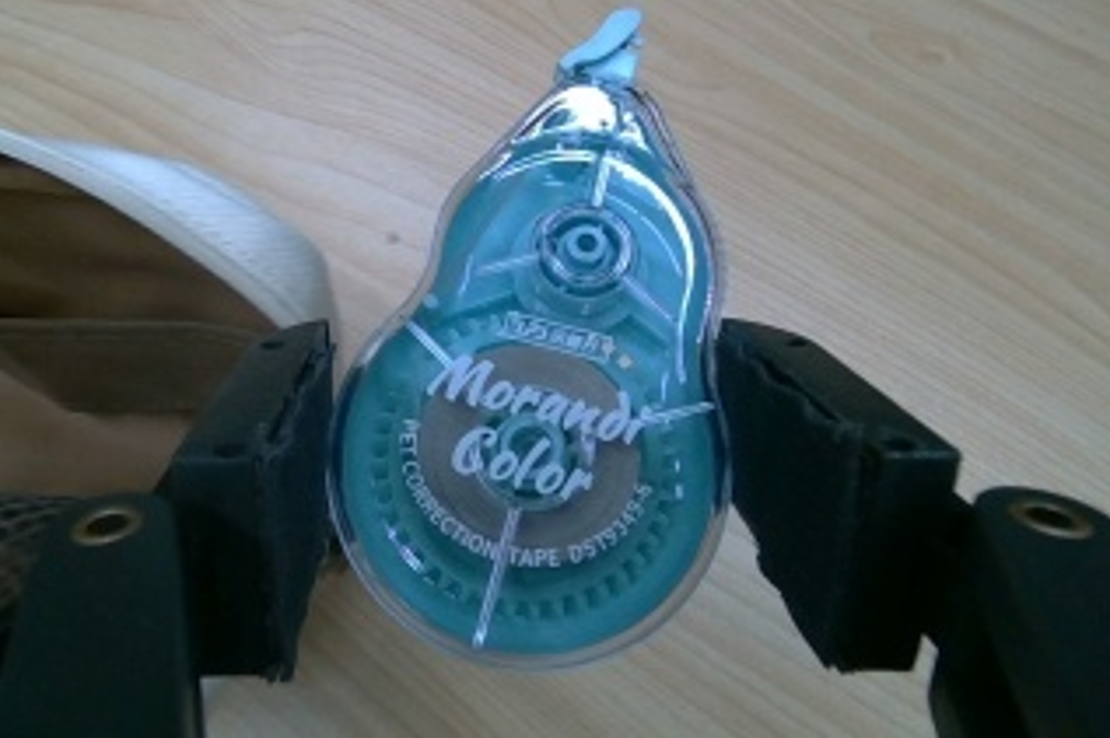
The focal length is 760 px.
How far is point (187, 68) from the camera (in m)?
0.267
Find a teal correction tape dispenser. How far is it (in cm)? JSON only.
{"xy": [526, 470], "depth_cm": 8.2}
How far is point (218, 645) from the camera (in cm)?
6.8
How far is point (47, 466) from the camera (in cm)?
20.2
